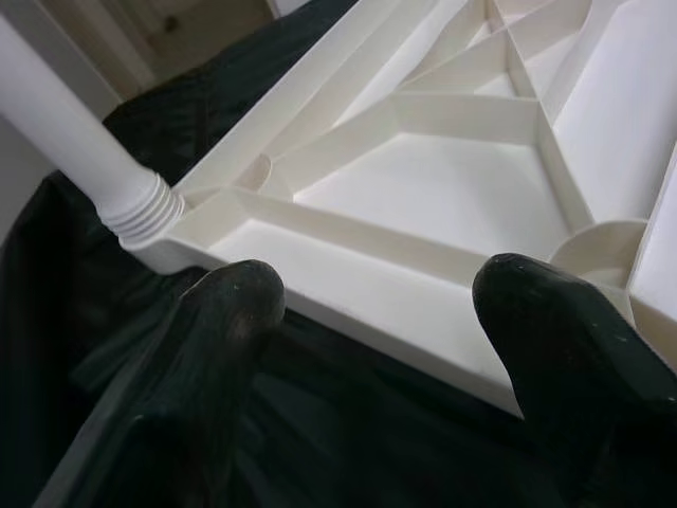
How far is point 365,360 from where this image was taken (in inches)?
7.64

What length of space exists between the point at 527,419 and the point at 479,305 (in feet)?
0.091

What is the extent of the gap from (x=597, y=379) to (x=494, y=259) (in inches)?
1.55

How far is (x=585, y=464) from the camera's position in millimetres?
64

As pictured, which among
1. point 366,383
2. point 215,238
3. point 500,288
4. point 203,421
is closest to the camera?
point 203,421

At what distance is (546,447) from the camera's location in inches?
2.80

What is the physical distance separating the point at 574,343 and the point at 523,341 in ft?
0.051

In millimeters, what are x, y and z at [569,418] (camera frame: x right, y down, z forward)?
(36, 26, 67)

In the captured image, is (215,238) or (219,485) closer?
(219,485)

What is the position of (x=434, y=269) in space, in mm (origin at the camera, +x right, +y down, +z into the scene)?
(40, 7, 184)

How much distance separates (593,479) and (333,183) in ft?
0.712

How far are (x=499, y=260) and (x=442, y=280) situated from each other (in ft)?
0.296

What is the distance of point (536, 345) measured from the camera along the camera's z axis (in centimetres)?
7.6

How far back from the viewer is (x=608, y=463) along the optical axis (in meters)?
0.060

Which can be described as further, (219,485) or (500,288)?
(500,288)

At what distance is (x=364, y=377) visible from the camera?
191 millimetres

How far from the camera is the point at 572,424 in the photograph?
0.066 meters

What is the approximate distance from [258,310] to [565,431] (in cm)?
5.7

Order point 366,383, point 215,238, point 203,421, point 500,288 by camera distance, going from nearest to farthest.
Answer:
point 203,421 → point 500,288 → point 366,383 → point 215,238

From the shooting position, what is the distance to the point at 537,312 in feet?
0.247

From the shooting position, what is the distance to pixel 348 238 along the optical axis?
0.213 meters

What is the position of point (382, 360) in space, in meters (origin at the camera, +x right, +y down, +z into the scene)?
(0.018, 0.047, 0.190)

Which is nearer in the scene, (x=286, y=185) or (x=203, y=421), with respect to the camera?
(x=203, y=421)
